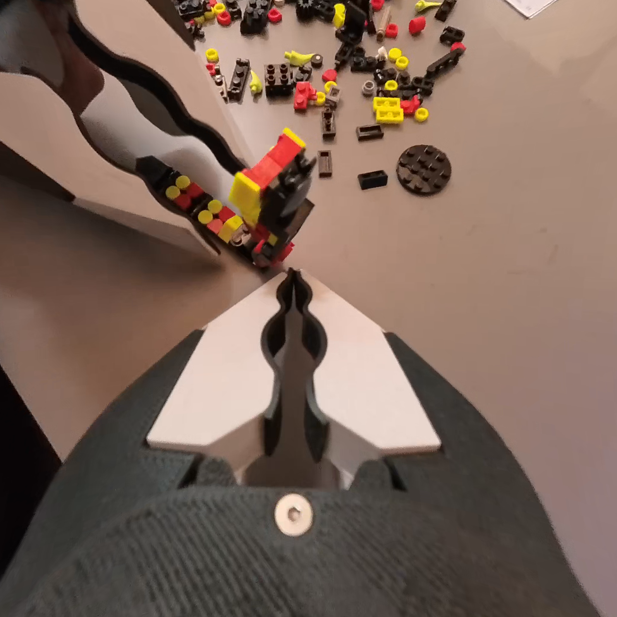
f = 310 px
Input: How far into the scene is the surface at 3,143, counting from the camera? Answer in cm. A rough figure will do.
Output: 10 cm.
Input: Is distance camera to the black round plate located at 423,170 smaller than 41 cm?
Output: Yes.
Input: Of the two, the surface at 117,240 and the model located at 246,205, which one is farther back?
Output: The surface at 117,240.
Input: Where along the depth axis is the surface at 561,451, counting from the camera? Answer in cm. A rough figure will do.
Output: 16 cm.
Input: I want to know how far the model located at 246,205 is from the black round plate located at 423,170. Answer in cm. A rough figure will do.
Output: 14 cm.
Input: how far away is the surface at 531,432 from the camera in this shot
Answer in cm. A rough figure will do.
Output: 16 cm.
